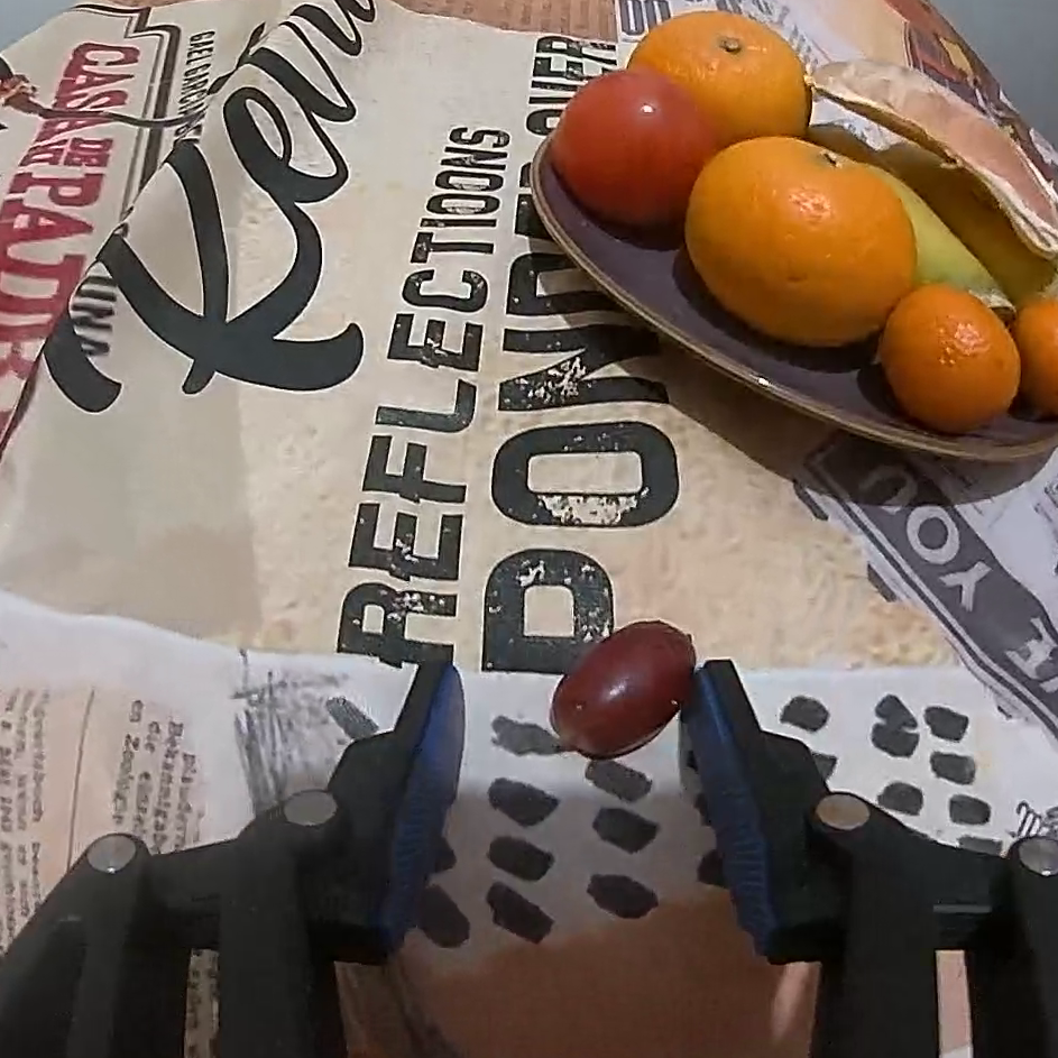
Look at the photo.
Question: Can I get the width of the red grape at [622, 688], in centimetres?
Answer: 1.9 centimetres

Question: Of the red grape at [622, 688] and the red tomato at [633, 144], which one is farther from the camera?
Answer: the red tomato

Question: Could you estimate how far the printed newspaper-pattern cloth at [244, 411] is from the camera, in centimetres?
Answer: 15.1 centimetres

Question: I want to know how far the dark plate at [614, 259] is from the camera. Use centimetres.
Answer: 17.0 centimetres

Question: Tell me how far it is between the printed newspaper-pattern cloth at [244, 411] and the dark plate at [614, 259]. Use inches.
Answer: 3.9 inches

